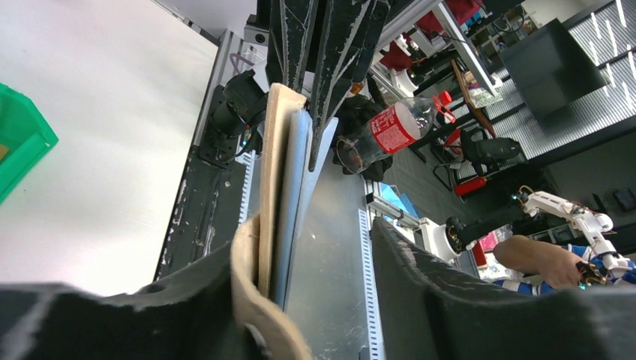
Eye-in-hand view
**Question:** how far is the green plastic bin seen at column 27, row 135 away from the gripper tips
I need it in cm.
**Answer:** 43.5 cm.

